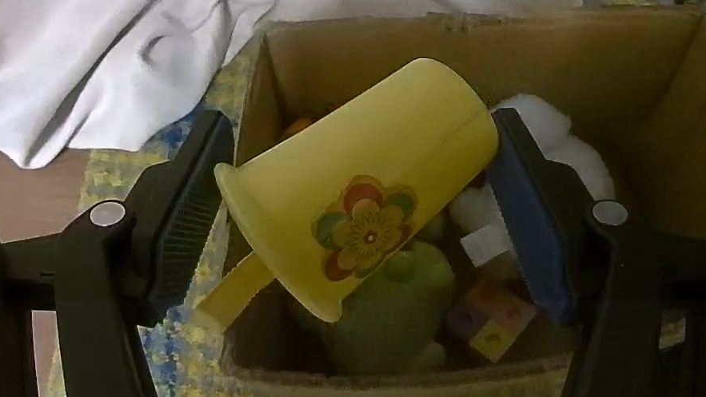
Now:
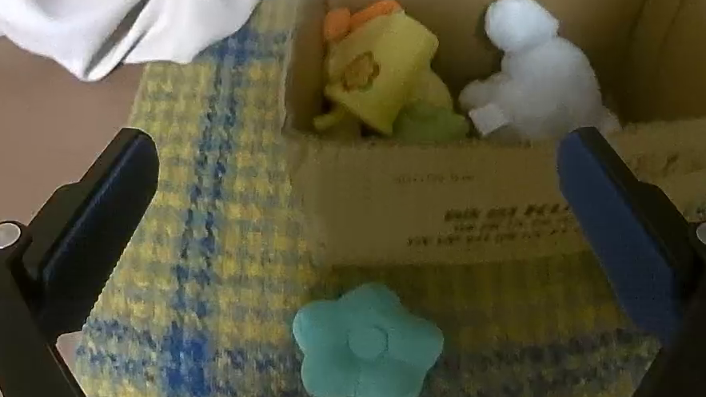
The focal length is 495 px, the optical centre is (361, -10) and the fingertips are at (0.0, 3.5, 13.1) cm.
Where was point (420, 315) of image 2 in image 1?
out of view
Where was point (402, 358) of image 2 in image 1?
out of view
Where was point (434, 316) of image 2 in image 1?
out of view
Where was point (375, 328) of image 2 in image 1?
out of view
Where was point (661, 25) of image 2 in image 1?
[691, 108]
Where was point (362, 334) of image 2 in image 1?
out of view
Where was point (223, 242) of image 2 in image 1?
[186, 369]
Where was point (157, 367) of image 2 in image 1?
out of view
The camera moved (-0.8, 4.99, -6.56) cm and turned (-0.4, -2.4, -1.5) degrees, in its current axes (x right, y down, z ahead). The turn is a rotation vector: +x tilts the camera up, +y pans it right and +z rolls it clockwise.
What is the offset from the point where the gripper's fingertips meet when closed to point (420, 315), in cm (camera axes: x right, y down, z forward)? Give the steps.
Same point in image 1: out of view, so can't triangulate
Estimated depth ~ 23.8 cm
Right of the camera ~ 3.4 cm
Down from the camera ~ 18.7 cm
From the fingertips = (right, down, depth) - fingertips = (3.4, 18.7, 23.8) - (0.0, 3.5, 13.1) = (3.4, 15.2, 10.7) cm
Between the fingers? no
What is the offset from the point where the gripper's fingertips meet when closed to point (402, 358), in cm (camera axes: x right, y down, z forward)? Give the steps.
Same point in image 1: out of view, so can't triangulate
Estimated depth ~ 20.1 cm
Right of the camera ~ 2.1 cm
Down from the camera ~ 18.9 cm
From the fingertips = (right, down, depth) - fingertips = (2.1, 18.9, 20.1) - (0.0, 3.5, 13.1) = (2.1, 15.4, 7.0) cm
Between the fingers? no
